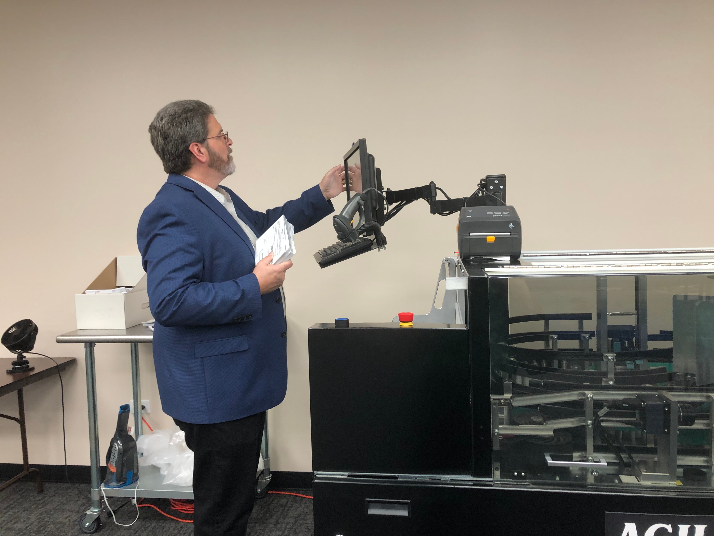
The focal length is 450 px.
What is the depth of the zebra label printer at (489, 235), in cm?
114.9
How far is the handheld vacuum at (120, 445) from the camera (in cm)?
210.4
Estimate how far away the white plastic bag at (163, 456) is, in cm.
222.7
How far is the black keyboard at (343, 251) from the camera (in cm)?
110.5
